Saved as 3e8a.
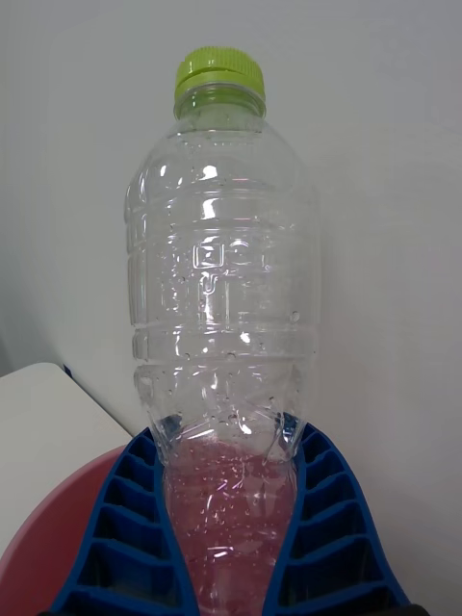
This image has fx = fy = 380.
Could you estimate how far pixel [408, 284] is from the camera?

I'd say 19.9cm.

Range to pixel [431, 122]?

Maybe 16.8cm.

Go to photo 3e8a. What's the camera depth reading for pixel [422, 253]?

Approximately 19.0cm.

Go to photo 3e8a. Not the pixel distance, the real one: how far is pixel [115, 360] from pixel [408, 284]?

About 39.8cm, straight-line.

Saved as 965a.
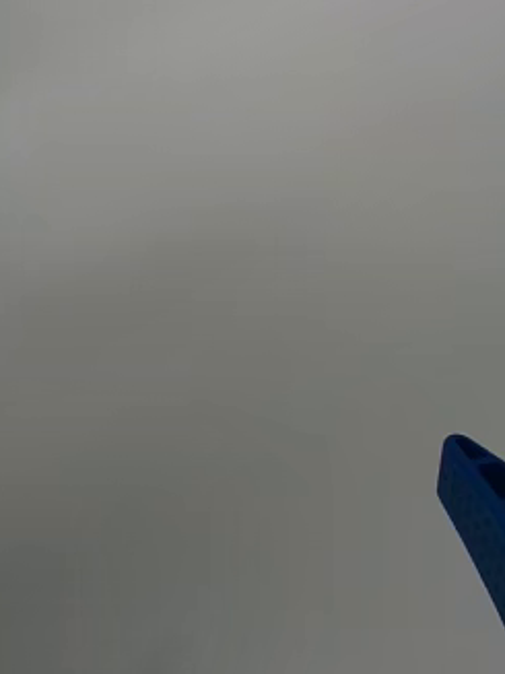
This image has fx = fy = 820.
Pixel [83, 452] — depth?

I'd estimate 27.3cm.

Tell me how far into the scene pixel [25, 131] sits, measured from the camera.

Estimated at 37.0cm.

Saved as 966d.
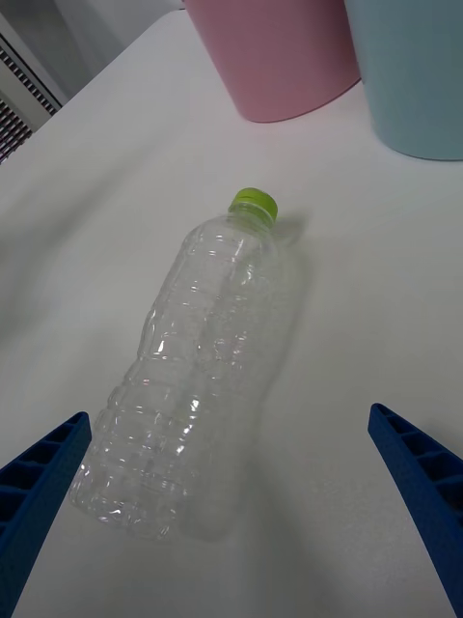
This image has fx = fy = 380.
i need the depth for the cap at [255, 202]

I'd estimate 24.1cm.

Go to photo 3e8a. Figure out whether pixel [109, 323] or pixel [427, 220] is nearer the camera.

The nearer one is pixel [427, 220].

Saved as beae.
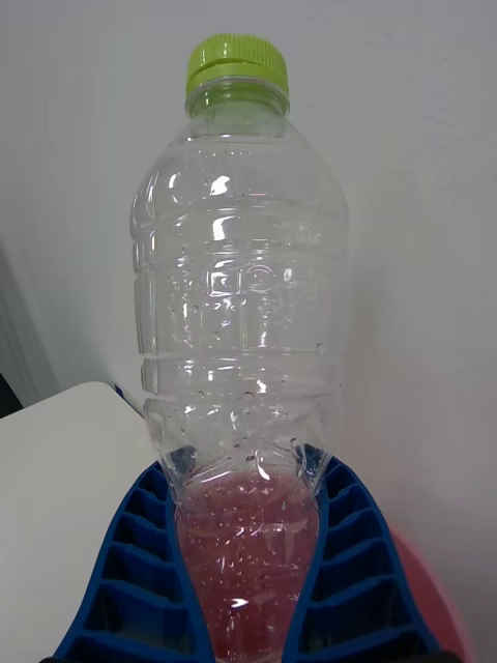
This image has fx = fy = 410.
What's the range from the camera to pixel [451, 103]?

Somewhere near 18.0cm.

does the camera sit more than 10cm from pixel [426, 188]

yes

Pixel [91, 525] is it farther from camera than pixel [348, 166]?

yes

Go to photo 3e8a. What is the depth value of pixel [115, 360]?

Pixel [115, 360] sits about 50.4cm away.

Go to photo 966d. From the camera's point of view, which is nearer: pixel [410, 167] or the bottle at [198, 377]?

The bottle at [198, 377] is closest.

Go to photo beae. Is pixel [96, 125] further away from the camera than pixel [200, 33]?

yes

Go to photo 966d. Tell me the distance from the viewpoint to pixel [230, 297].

I'd say 21.0cm.

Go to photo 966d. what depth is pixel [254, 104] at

I'd estimate 35.4cm.

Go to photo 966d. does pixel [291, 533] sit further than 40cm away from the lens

no

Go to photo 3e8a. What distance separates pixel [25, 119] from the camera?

45.7cm, roughly.

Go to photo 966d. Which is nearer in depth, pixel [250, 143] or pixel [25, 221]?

Pixel [250, 143] is in front.

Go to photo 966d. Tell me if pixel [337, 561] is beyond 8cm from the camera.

yes

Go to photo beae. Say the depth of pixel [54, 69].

About 45.7cm from the camera.

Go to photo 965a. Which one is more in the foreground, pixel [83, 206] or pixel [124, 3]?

Pretty sure it's pixel [83, 206].

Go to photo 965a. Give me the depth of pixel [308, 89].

The depth is 36.6cm.

